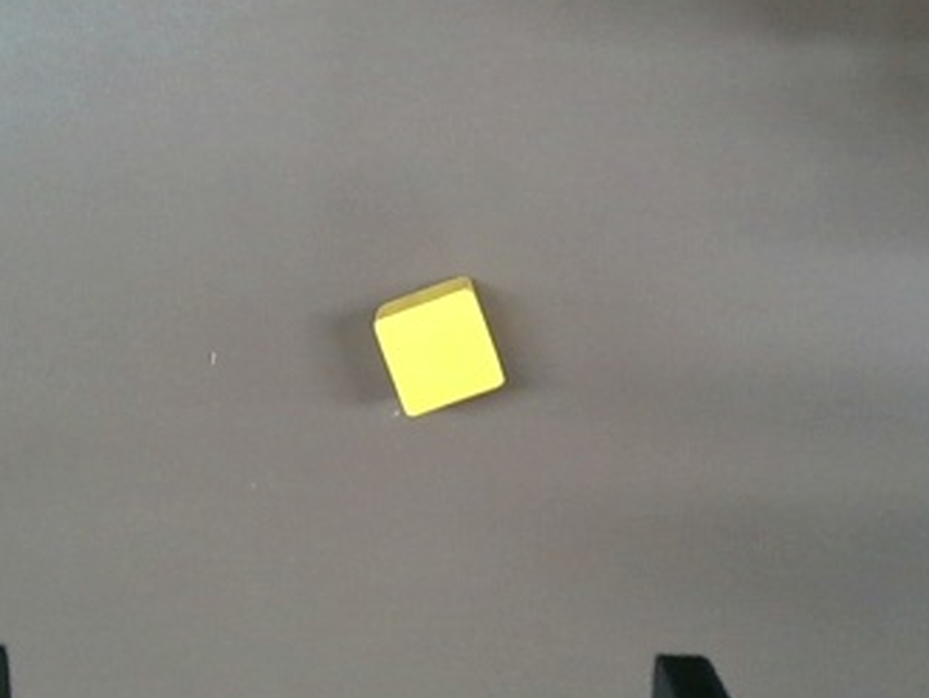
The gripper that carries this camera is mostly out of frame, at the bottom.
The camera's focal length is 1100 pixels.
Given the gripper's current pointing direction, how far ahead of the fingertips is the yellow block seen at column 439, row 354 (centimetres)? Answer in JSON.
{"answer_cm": 34.6}
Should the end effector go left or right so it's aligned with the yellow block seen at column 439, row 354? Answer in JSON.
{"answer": "right"}
